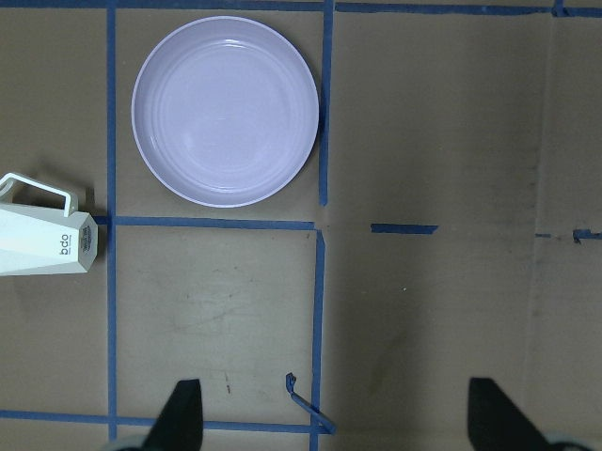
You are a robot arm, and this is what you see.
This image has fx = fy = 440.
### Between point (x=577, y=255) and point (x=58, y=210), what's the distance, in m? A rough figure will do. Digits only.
0.57

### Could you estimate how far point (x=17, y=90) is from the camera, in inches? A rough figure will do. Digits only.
19

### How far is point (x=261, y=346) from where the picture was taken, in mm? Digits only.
504

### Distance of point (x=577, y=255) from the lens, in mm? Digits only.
484

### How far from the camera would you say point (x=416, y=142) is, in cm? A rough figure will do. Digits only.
48

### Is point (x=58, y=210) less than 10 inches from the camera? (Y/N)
N

